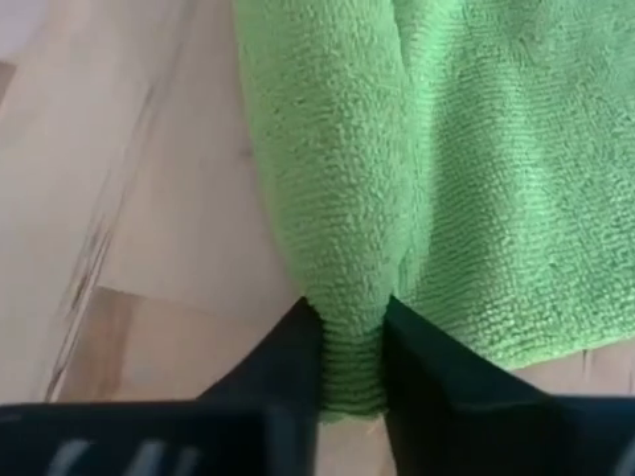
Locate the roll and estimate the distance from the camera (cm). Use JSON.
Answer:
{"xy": [566, 173], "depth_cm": 12.3}

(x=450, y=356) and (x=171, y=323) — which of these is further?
(x=171, y=323)

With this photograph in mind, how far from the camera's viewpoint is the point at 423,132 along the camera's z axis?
12.1 cm

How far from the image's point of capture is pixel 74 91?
0.100 meters

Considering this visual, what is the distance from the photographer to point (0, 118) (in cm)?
9.7

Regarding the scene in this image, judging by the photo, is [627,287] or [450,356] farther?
[627,287]

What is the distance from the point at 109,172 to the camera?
97 millimetres

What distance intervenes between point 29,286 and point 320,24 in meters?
0.092

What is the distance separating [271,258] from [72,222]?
46 mm

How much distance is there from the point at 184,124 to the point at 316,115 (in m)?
0.032

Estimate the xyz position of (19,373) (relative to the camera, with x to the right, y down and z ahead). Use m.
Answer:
(-0.065, 0.030, 0.091)

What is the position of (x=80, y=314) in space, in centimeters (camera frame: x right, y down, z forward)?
(-5.3, 1.7, 9.3)

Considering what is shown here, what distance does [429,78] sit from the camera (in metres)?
0.123

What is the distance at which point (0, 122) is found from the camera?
9.7cm

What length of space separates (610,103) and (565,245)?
4.7cm

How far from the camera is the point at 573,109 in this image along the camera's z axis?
0.128 metres

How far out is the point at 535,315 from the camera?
0.111 meters
